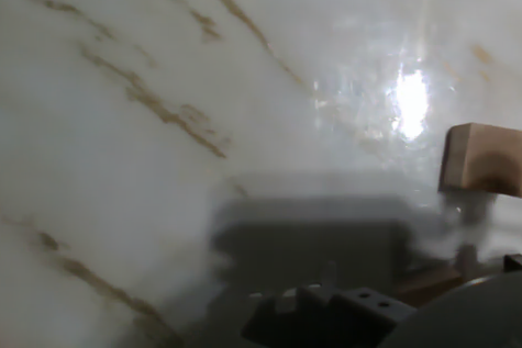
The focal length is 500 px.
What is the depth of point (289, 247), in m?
0.248
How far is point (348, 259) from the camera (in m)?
0.248
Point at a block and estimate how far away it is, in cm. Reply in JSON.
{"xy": [488, 149], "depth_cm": 22.0}
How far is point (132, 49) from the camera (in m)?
0.250
